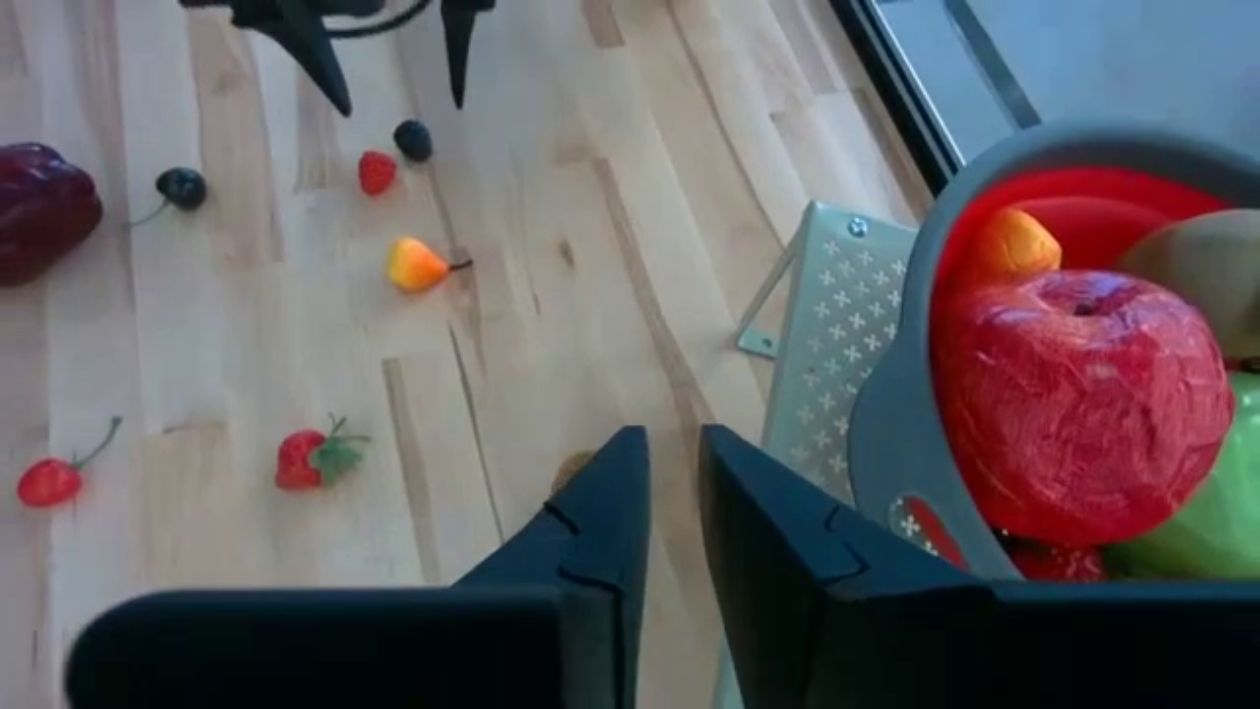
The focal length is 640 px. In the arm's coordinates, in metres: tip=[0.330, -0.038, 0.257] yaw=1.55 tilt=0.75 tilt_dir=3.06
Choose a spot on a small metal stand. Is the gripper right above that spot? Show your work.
Small metal stand: at (827, 337)
Spot straight below the gripper: (617, 567)
Error right in the picture ≈ 0.081 m
Error up in the picture ≈ 0.084 m
Picture right, in the arm's axes = (cos(yaw), sin(yaw)) = (cos(1.55), sin(1.55)) = (0.021, 1.000)
Picture up, in the arm's axes = (-sin(yaw), cos(yaw)) = (-1.000, 0.021)
Move = error right * picture right + error up * picture up = 0.081 * (0.021, 1.000) + 0.084 * (-1.000, 0.021) = (-0.082, 0.083) m
Goal = tip + move = (0.330, -0.038) + (-0.082, 0.083) = (0.248, 0.045) m
Distance to move = sqrt((-0.082)^2 + 0.083^2) = 0.117 m
Lined up (within 0.02 m)? 0.117 >= 0.02, so no
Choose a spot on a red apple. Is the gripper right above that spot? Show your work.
Red apple: at (1081, 402)
Spot straight below the gripper: (617, 567)
Error right in the picture ≈ 0.104 m
Error up in the picture ≈ 0.023 m
Picture right, in the arm's axes = (cos(yaw), sin(yaw)) = (cos(1.55), sin(1.55)) = (0.021, 1.000)
Picture up, in the arm's axes = (-sin(yaw), cos(yaw)) = (-1.000, 0.021)
Move = error right * picture right + error up * picture up = 0.104 * (0.021, 1.000) + 0.023 * (-1.000, 0.021) = (-0.021, 0.104) m
Goal = tip + move = (0.330, -0.038) + (-0.021, 0.104) = (0.309, 0.066) m
Distance to move = sqrt((-0.021)^2 + 0.104^2) = 0.106 m
Lined up (within 0.02 m)? 0.106 >= 0.02, so no
